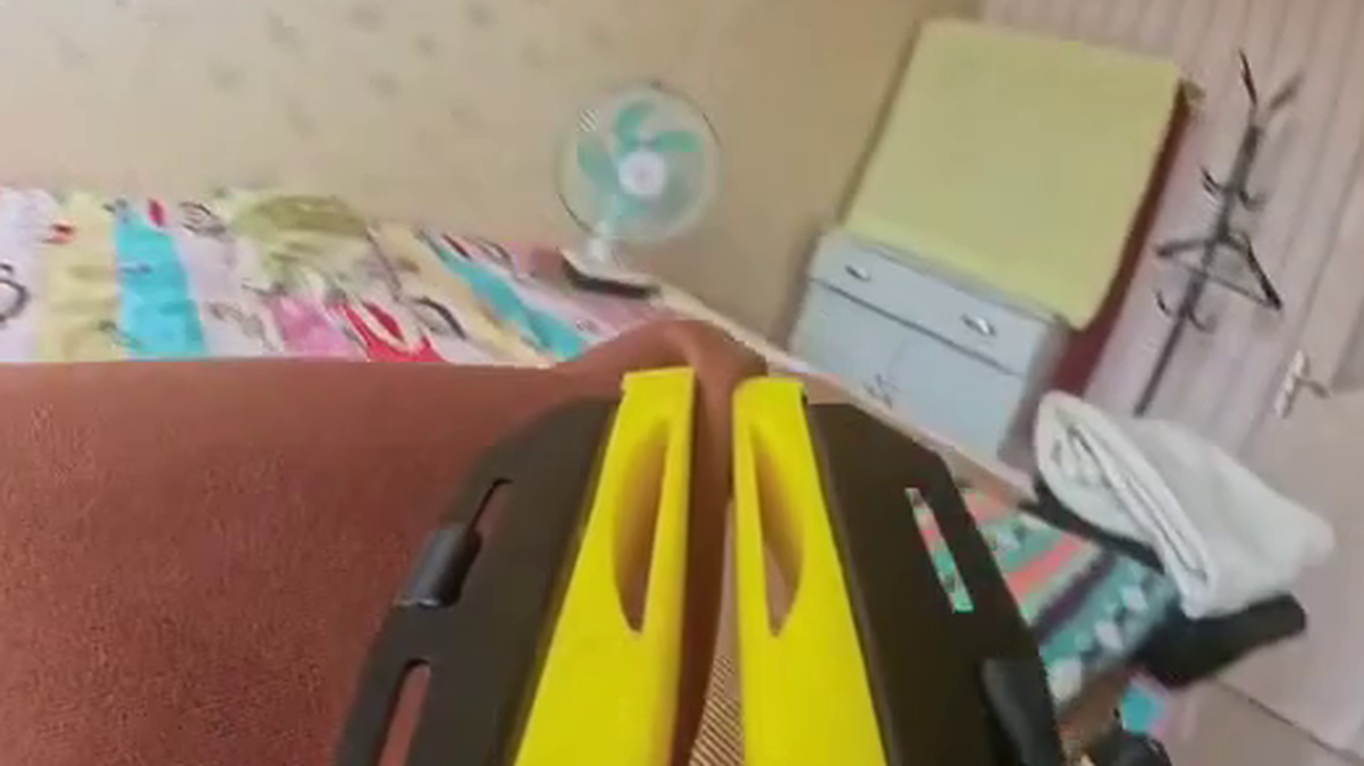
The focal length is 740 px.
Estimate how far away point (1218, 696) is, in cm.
237.8
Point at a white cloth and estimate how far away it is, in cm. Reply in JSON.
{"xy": [1215, 523], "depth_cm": 87.8}
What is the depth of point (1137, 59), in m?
2.352
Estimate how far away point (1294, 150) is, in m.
2.245
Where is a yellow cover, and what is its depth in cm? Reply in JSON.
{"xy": [1021, 166], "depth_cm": 265.9}
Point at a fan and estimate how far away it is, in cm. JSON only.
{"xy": [638, 166], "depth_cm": 192.0}
